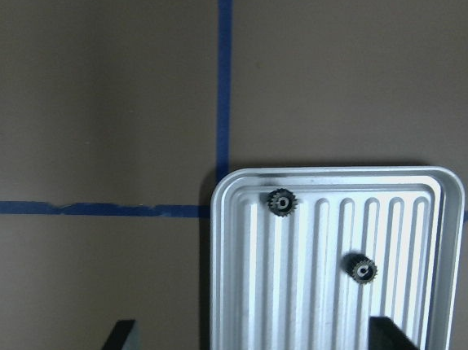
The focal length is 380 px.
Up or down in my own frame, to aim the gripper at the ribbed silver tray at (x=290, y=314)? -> down
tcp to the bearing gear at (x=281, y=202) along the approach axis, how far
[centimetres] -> 13.4 cm
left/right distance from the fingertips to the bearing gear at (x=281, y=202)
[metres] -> 0.032 m to the right
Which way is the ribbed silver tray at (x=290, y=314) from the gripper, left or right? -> right
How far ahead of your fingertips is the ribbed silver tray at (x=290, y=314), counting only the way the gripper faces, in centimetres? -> 14.9 cm
